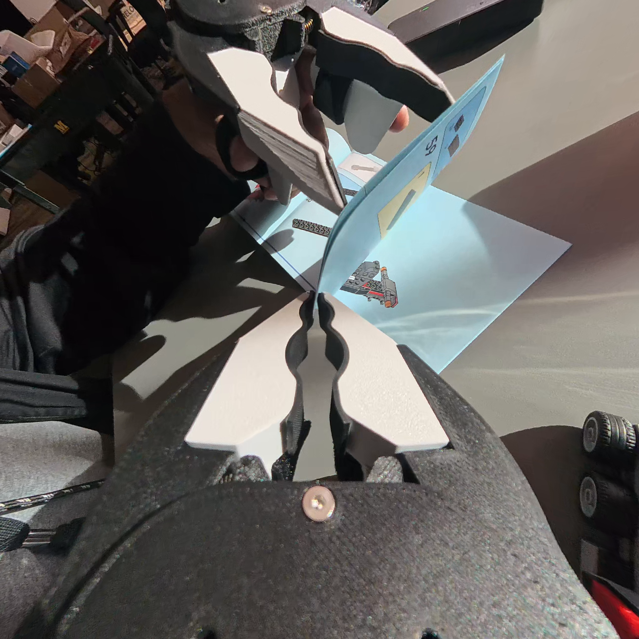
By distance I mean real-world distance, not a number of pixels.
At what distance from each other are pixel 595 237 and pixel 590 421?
0.103 m

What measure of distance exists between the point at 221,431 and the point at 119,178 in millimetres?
263

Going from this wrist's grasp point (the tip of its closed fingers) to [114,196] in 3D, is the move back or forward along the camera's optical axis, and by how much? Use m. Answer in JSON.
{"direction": "forward", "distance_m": 0.083}

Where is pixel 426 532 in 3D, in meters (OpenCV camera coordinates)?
(0.019, 0.037, 0.047)

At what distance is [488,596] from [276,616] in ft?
0.104

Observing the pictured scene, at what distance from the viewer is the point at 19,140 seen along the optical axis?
45.62 inches

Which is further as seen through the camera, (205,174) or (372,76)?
(205,174)

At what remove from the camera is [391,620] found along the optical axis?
38 millimetres

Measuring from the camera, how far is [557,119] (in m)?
0.187

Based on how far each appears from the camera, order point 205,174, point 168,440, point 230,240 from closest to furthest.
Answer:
1. point 168,440
2. point 205,174
3. point 230,240

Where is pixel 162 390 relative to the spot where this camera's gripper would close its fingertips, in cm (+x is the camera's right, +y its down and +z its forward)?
(-14.3, 8.0, 9.4)

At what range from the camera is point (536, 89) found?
20.3 cm

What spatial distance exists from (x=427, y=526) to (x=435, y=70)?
0.359 m

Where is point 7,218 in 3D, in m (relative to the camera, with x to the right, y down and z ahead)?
(-4.861, -1.575, 4.181)

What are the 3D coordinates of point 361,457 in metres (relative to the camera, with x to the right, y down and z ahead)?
(0.011, 0.038, 0.073)

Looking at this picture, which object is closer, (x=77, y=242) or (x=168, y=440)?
(x=168, y=440)

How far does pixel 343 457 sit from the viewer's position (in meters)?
0.161

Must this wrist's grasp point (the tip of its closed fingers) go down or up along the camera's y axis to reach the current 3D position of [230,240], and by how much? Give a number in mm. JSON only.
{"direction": "up", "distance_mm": 71}

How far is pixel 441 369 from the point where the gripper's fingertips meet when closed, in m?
0.086

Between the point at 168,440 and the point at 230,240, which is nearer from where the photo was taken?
the point at 168,440

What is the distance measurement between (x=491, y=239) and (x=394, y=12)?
357mm

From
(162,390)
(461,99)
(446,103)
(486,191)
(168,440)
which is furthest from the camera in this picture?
(162,390)

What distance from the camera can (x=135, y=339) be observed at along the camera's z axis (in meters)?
0.291

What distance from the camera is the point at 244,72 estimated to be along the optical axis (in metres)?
0.128

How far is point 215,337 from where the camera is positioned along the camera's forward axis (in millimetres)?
245

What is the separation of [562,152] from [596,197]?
43 mm

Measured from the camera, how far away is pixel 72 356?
265 mm
